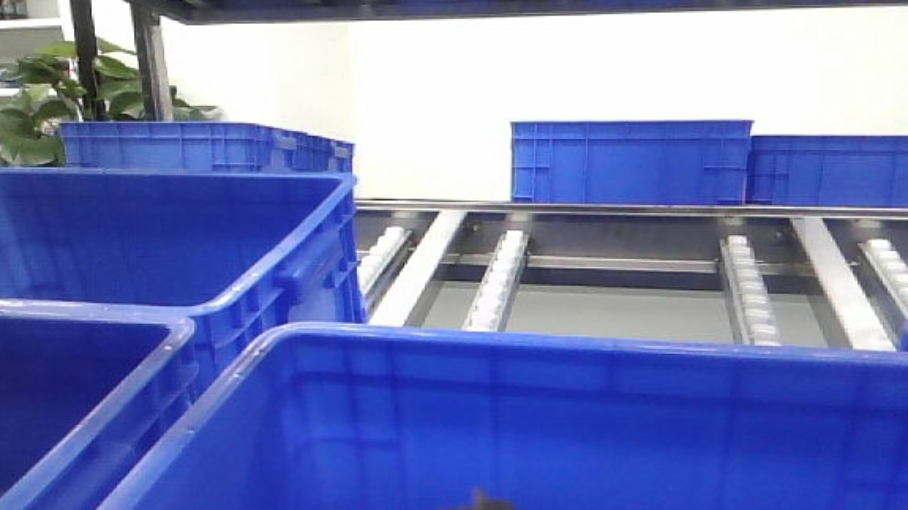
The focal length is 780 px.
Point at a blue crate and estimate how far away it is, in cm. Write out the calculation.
Pixel: (567, 163)
Edges: (513, 164), (745, 162)
Apparent size = sqrt((745 - 513)**2 + (164 - 162)**2) = 232 px
Physical size ~ 41.7 cm
Depth = focal length * physical size / apparent size = 780 * 41.7 / 232 = 140.2 cm
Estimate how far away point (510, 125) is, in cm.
145.2
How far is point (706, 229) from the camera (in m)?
1.08
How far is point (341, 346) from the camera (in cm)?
48.3
